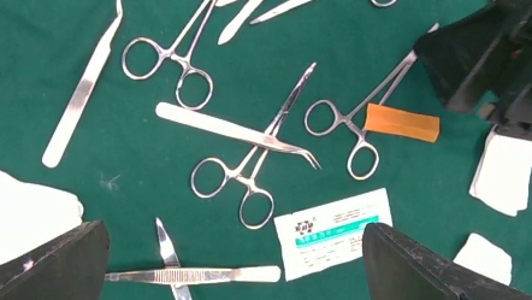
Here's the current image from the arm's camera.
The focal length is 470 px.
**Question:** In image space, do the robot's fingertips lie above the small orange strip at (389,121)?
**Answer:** no

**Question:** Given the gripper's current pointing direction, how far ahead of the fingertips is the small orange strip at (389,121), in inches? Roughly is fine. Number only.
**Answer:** 7

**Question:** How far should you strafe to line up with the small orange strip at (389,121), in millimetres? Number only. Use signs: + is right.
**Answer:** 112

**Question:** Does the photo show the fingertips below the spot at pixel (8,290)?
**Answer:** no

